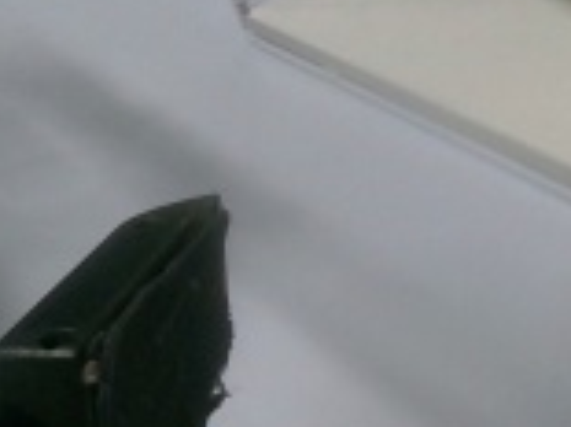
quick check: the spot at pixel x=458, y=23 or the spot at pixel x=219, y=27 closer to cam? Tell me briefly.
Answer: That would be the spot at pixel x=458, y=23.
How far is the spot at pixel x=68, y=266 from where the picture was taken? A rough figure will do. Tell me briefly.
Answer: 284 mm or so.
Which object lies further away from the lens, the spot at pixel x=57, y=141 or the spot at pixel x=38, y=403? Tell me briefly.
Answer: My answer is the spot at pixel x=57, y=141.
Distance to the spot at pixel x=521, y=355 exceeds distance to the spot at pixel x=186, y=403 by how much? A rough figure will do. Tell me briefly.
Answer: 126 mm.
